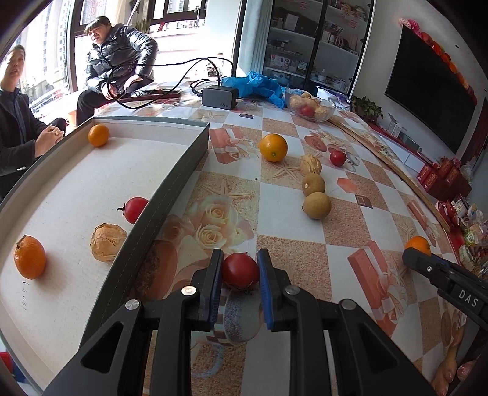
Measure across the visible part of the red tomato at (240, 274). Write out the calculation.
Real size ≈ 2.3 cm
Edges: (240, 252), (240, 289)
Size in the image = 289 - 252 = 37 px
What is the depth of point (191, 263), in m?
0.126
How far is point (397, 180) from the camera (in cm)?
27.0
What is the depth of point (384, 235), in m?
0.169
